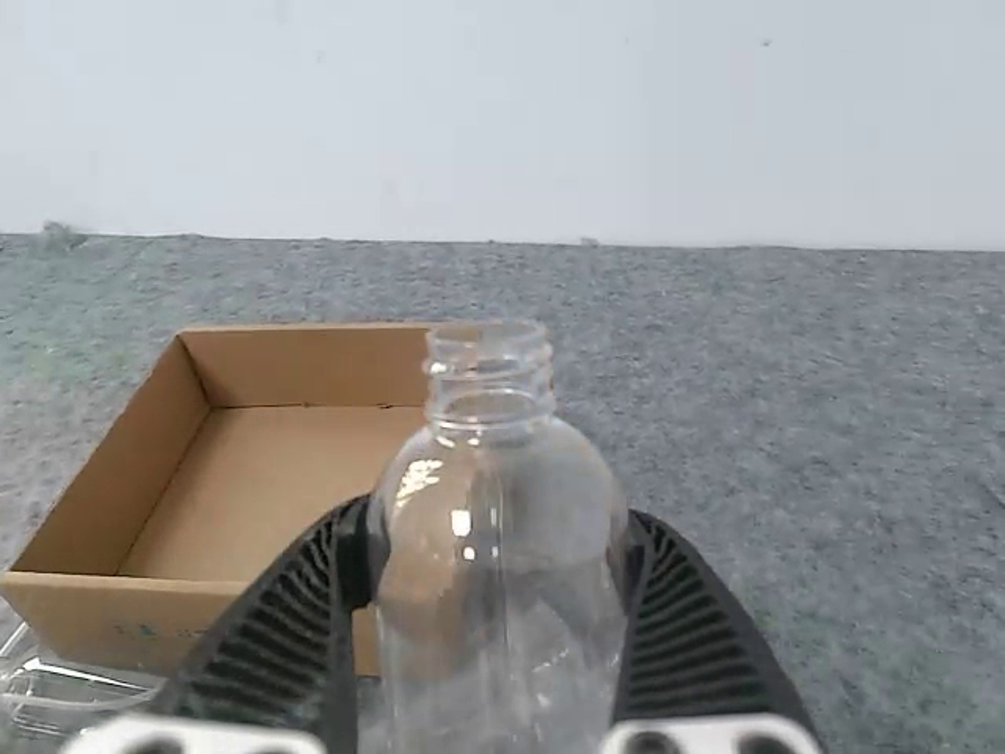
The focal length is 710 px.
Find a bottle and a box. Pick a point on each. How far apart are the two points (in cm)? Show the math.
Bottle: at (497, 522), depth ≈ 11.1 cm
Box: at (256, 428), depth ≈ 37.3 cm
Gap in the image plane ≈ 13.4 cm
Depth gap = 37.3 − 11.1 = 26.2 cm
Distance = √(gap in the image plane² + depth gap²) = √(13.4² + 26.2²) = 29.4 cm
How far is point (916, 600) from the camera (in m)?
0.28
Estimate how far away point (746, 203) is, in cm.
47.2
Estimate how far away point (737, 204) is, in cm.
47.4
